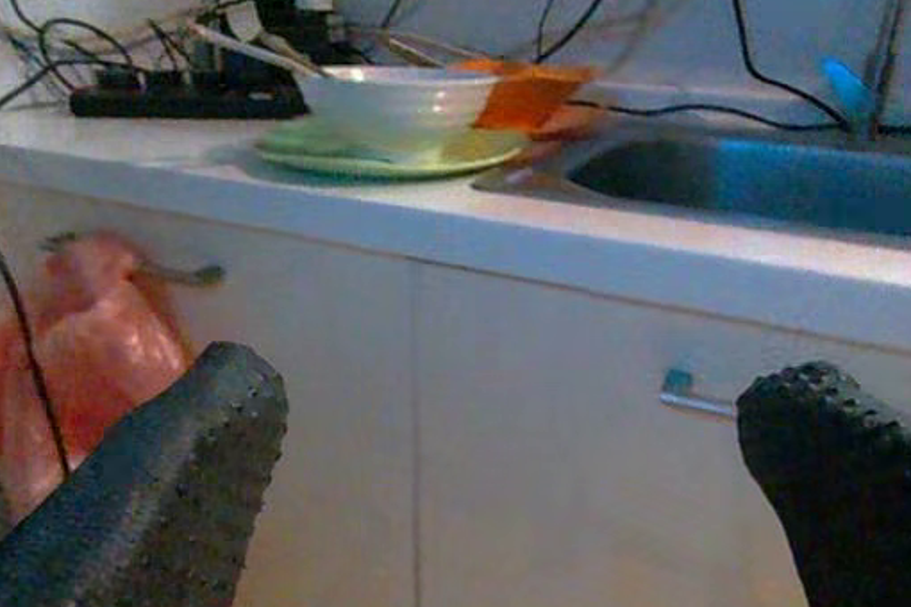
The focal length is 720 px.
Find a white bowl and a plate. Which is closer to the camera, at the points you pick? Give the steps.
White bowl: at (393, 109), depth: about 51.9 cm
Plate: at (302, 143), depth: about 58.1 cm
Compare the depths: 51.9 < 58.1
Answer: white bowl
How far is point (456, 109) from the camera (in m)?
0.537
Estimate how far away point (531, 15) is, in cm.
87.8
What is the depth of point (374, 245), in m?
0.493
